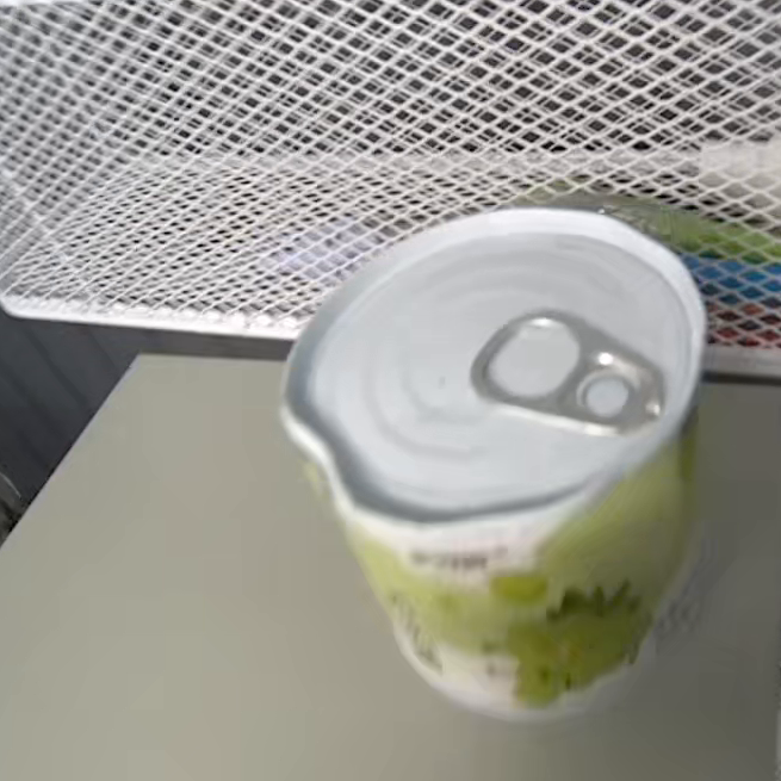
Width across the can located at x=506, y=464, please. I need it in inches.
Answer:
2.5 in
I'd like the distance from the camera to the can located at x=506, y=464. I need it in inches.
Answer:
5.0 in
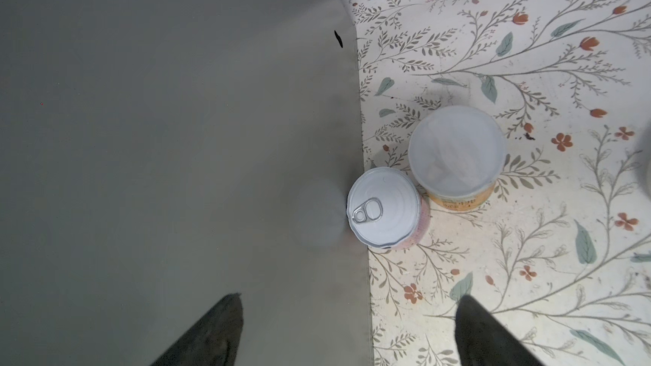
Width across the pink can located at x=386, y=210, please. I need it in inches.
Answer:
2.9 in
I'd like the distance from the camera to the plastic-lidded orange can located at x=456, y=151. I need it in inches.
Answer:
8.3 in
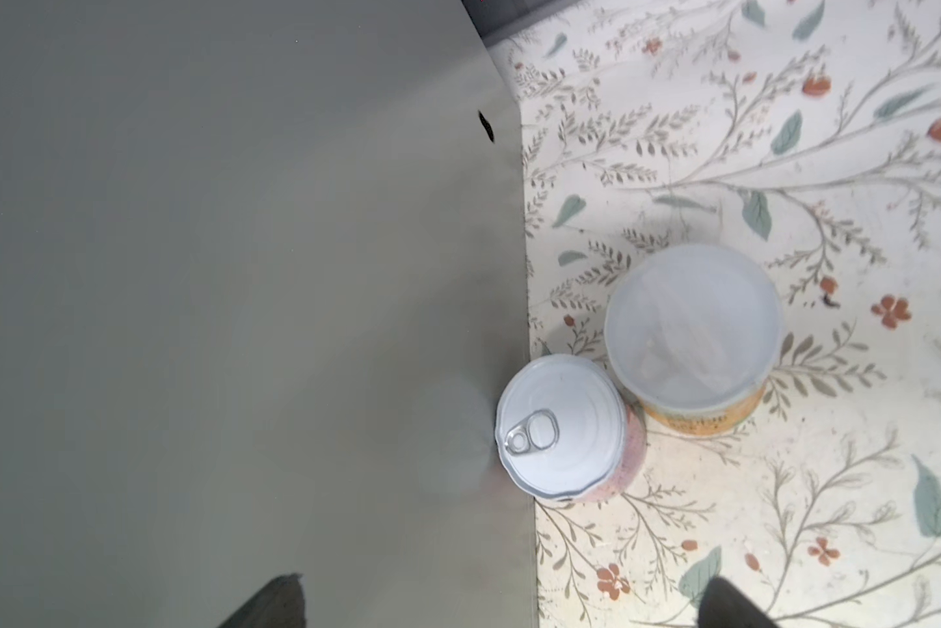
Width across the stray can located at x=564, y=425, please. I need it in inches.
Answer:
3.0 in
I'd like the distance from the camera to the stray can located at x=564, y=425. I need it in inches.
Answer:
9.3 in
